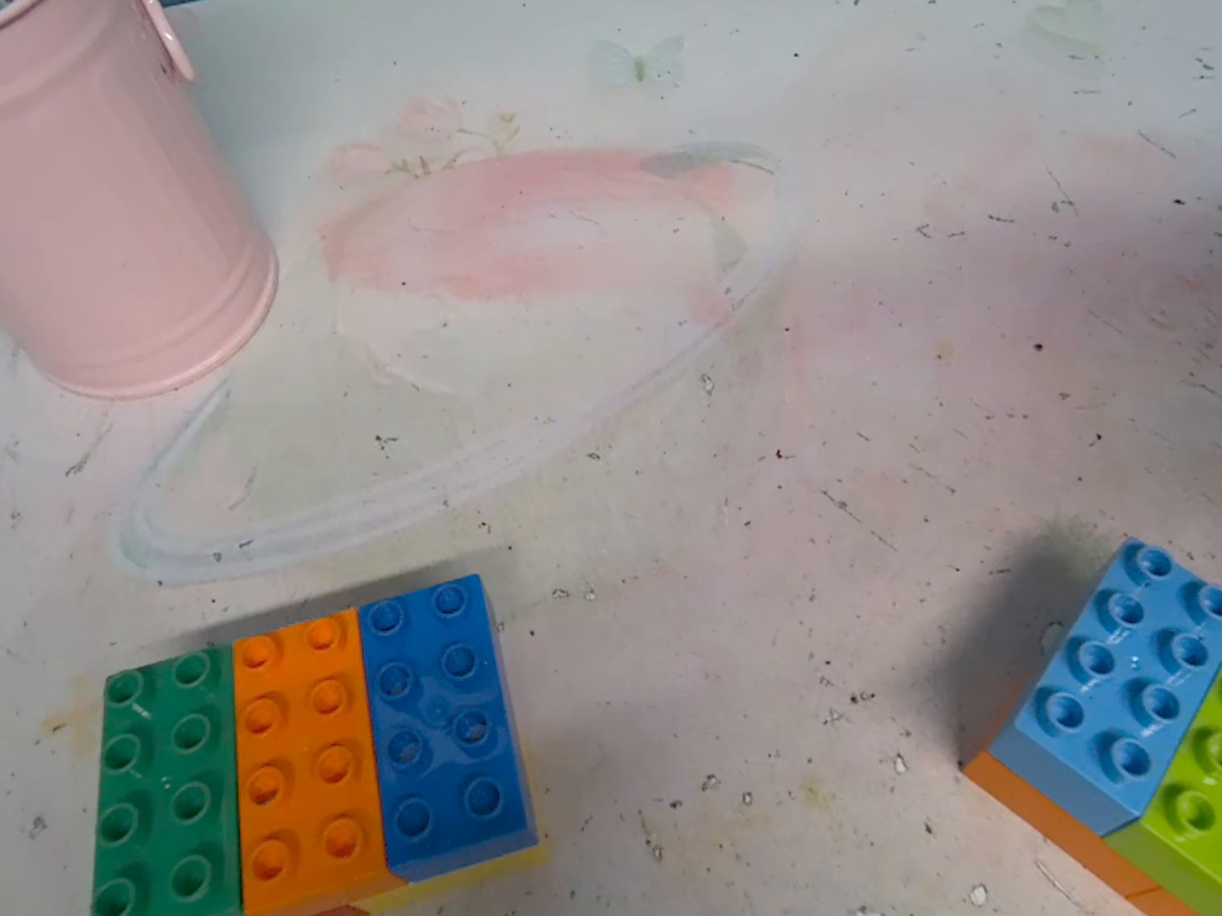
how big is the orange brick at [307, 758] lengthwise
6.5 centimeters
Tell me if the orange brick at [307, 758] would slide into a 1 centimeter opening without touching the sides.
No
What depth would a depth sensor at the camera report for the pink pen cup at [17, 144]?
22.3 centimeters
how far away is the orange brick at [307, 758] from the pink pen cup at [17, 144]
17.4 centimeters
